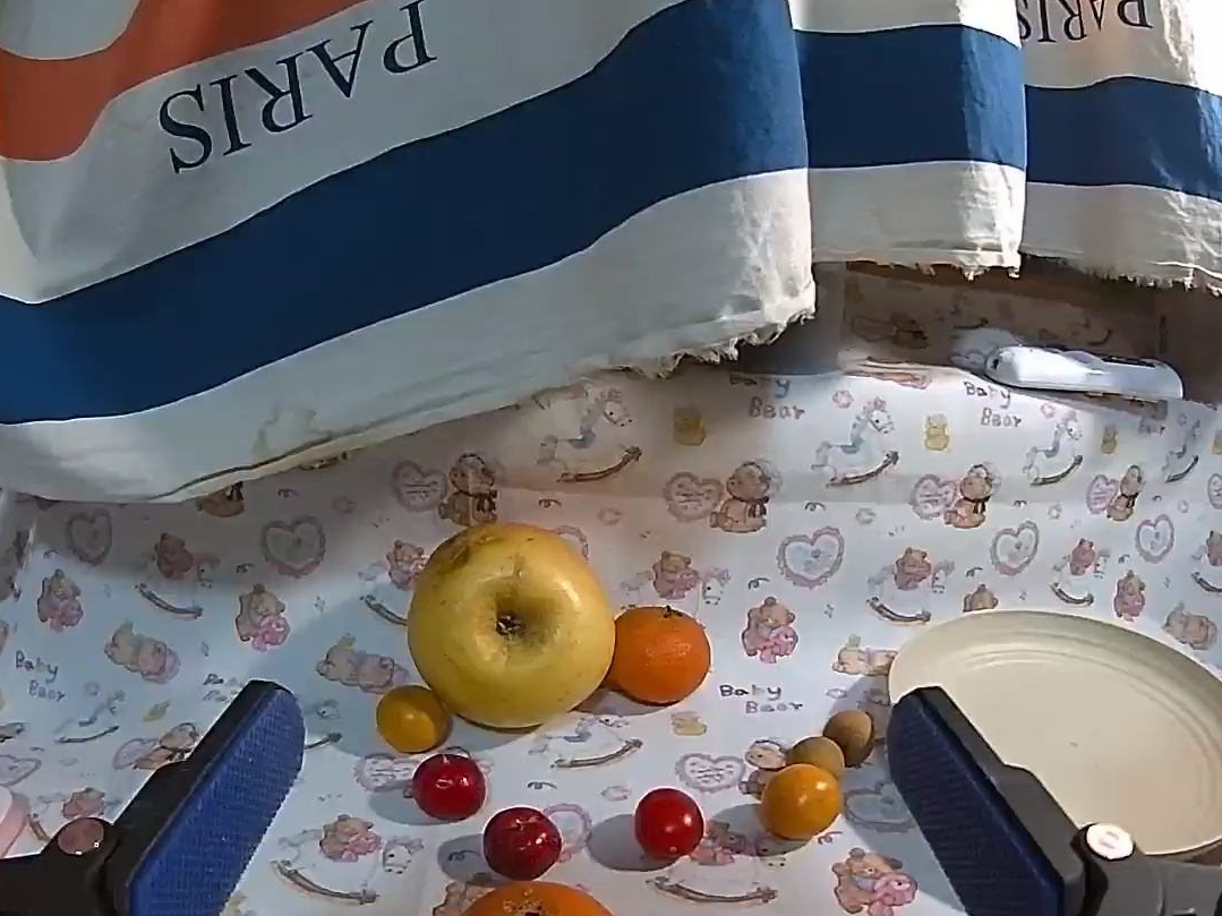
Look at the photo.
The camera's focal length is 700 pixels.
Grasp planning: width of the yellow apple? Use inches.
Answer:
Edge to edge, the yellow apple spans 3.2 inches.
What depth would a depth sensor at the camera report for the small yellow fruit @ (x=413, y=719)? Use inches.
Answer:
Looking through the camera, the small yellow fruit @ (x=413, y=719) is about 10.4 inches away.
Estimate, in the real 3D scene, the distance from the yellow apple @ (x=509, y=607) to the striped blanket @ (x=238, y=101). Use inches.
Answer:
The straight-line distance between the yellow apple @ (x=509, y=607) and the striped blanket @ (x=238, y=101) is 9.5 inches.
